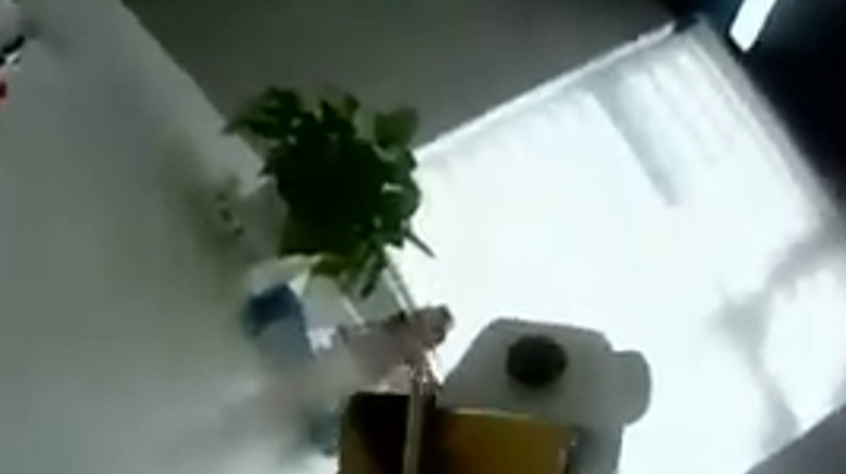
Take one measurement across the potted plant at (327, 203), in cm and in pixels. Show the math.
Real size ≈ 30.9 cm
Edge pixels: (320, 98), (333, 278)
Size in the image = √((333 - 320)² + (278 - 98)²) = 180 px
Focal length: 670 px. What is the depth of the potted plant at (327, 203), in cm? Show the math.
Distance from the camera = focal length · real size / size in the image = 670 · 30.9 / 180 = 115.0 cm
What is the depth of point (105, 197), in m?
0.67
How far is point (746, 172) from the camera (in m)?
2.52
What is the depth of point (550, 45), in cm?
264.7
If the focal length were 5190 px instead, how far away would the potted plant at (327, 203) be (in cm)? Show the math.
Distance from the camera = focal length · real size / size in the image = 5190 · 30.9 / 180 = 891.0 cm
